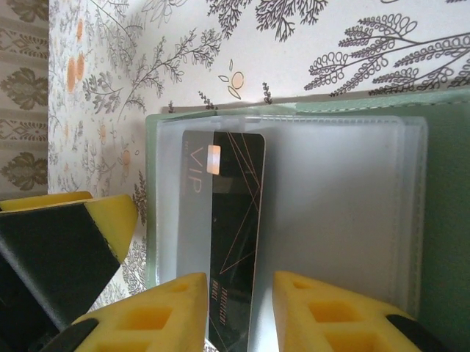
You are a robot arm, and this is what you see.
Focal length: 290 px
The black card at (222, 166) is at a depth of 11cm.
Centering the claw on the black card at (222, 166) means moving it 1cm to the left and 3cm up.
